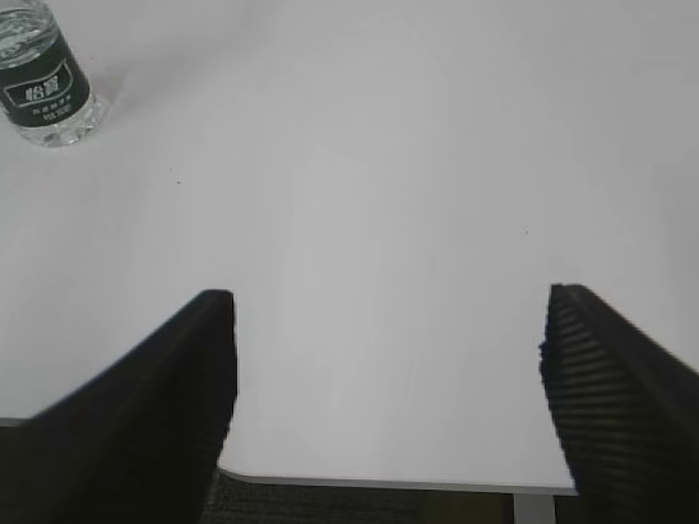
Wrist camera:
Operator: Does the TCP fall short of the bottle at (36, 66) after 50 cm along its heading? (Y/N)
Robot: N
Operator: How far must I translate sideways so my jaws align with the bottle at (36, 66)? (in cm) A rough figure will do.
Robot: 21 left
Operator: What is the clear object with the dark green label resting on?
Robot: The clear bottle with the dark green label is on the white table.
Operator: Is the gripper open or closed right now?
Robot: The gripper is open, with a wide gap between its two dark fingers.
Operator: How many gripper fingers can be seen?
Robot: Two gripper fingers.
